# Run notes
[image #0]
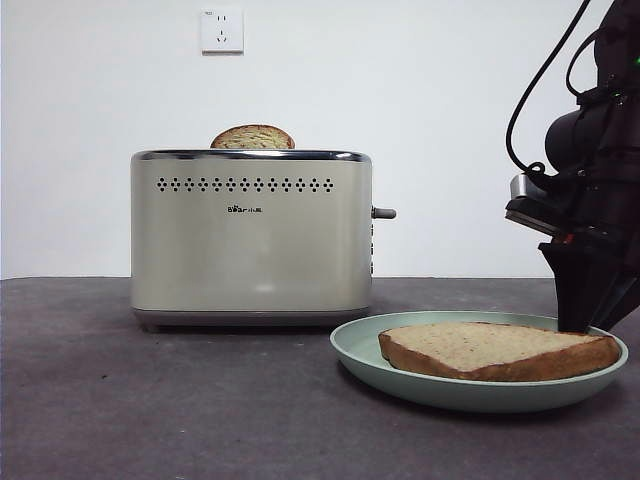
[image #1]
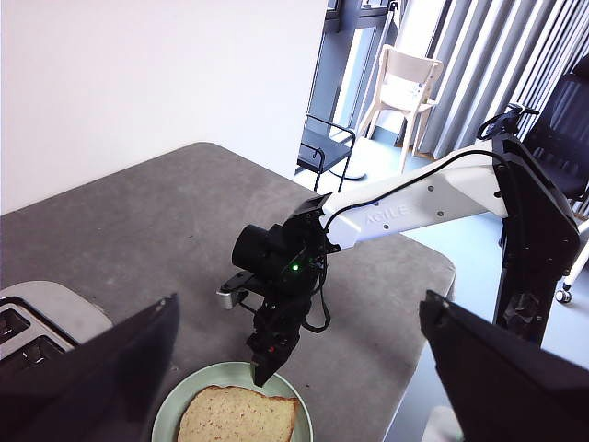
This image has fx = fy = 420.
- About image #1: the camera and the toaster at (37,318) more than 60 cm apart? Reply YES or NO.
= NO
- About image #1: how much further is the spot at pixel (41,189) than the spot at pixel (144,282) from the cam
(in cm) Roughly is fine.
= 11
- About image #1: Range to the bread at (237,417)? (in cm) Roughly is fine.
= 55
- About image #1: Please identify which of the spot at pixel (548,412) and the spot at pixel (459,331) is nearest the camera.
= spot at pixel (548,412)
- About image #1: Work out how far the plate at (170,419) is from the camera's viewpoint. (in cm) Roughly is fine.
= 54
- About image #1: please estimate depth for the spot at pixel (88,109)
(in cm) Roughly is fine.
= 85
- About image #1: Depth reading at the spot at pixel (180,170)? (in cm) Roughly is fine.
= 105
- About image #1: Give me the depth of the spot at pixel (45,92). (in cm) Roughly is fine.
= 76
